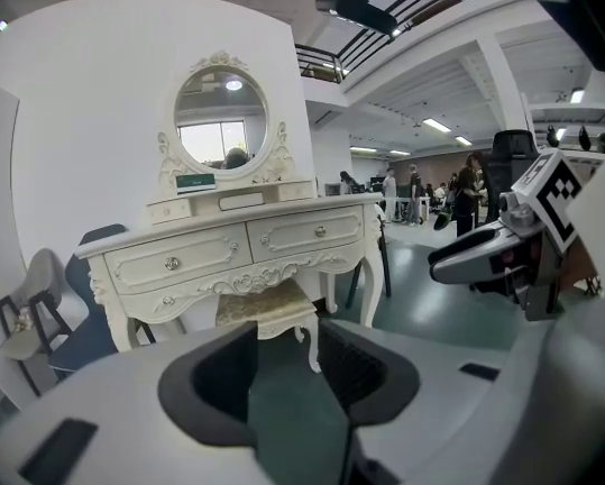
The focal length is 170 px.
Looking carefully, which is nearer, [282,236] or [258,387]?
[282,236]

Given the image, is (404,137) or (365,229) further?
(404,137)

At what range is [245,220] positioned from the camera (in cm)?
31.6

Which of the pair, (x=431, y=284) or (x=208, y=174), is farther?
(x=431, y=284)

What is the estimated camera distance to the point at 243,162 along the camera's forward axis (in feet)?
1.914

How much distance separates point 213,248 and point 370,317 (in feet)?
1.744

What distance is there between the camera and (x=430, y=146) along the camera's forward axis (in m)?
3.363

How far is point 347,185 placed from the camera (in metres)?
2.382

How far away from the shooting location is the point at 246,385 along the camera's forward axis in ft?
0.251

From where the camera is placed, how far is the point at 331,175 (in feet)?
9.097

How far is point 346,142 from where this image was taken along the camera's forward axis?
2.770 meters

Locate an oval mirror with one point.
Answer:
(221, 124)

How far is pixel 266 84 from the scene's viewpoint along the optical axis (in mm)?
521

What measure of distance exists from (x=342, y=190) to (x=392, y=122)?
153.5cm

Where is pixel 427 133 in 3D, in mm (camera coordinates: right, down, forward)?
(2568, -2192, 2692)

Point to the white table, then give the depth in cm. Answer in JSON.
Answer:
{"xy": [231, 252], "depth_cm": 31.8}

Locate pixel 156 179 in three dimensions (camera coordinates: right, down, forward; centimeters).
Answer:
(-49.6, -22.1, 44.0)

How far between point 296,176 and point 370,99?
210.7cm

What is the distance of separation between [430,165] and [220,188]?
485.4 centimetres
